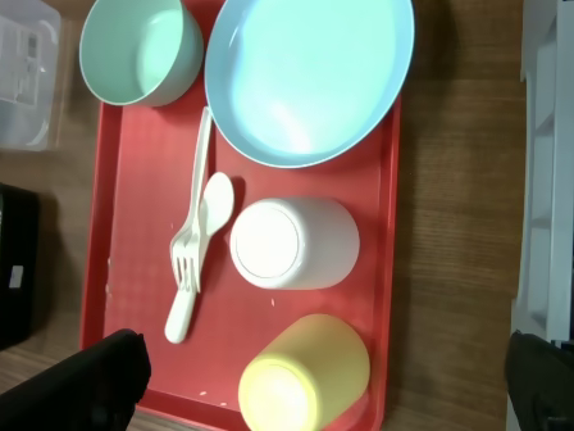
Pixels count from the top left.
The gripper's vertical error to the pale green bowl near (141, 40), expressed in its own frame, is 4.4 centimetres up.
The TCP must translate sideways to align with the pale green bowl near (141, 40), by 18.7 centimetres left.
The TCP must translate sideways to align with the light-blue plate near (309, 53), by 1.6 centimetres left.
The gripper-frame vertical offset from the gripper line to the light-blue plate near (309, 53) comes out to 3.8 centimetres up.
